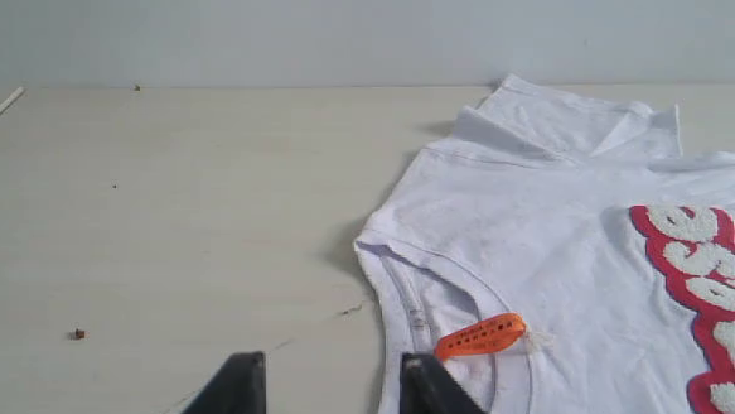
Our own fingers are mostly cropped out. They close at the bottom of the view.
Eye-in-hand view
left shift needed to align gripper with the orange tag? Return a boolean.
False

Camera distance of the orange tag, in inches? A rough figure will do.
13 inches.

